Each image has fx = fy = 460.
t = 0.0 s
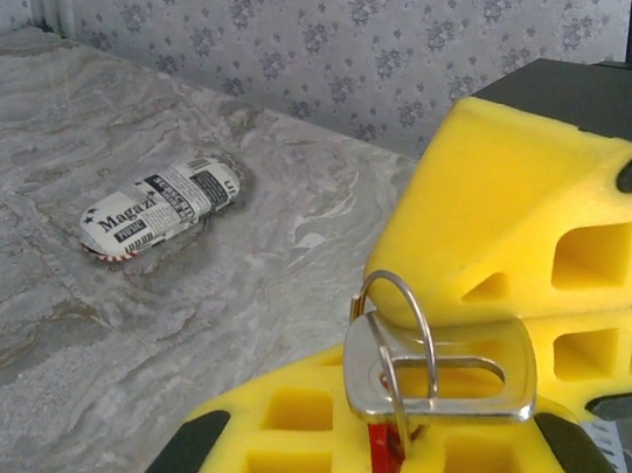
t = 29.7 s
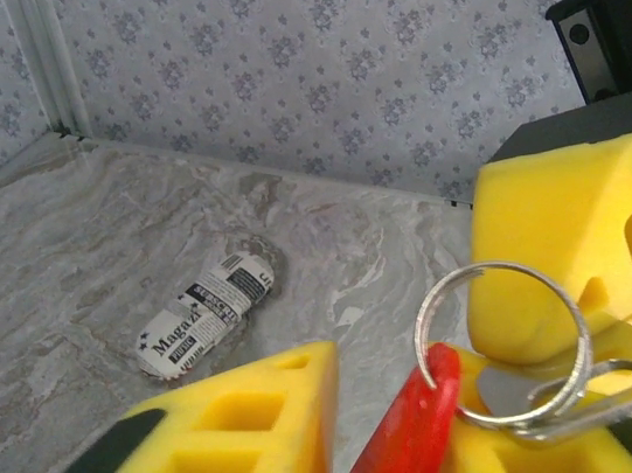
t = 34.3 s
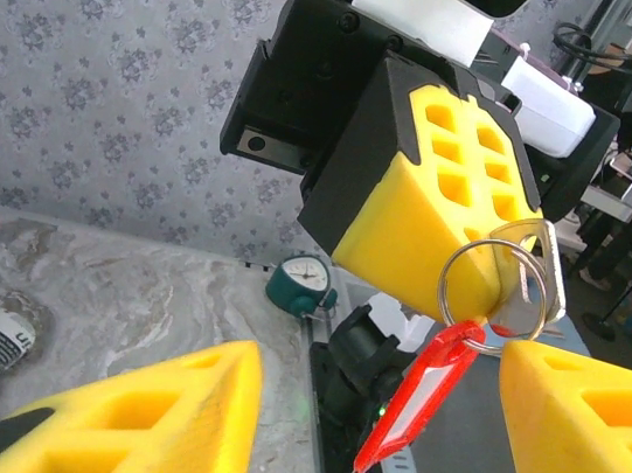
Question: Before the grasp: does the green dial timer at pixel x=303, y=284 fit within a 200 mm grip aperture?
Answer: Yes.

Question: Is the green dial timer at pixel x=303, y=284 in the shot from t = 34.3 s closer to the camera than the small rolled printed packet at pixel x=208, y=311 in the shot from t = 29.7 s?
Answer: No.

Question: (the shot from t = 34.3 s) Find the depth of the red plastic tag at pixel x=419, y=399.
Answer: 103 mm.

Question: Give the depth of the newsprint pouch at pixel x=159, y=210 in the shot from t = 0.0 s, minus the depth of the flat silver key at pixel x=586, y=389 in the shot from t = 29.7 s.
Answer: 357 mm.

